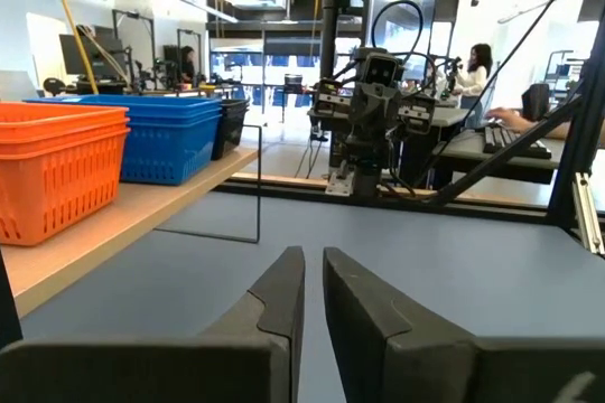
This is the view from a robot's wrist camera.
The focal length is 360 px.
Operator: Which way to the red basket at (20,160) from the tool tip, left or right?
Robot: left
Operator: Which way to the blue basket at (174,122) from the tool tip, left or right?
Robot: left
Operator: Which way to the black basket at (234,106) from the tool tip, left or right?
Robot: left
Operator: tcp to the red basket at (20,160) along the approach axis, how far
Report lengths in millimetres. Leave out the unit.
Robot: 84
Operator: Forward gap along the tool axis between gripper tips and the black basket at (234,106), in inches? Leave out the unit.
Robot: 13.1
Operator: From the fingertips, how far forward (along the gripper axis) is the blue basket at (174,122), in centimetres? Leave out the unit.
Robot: 21.2
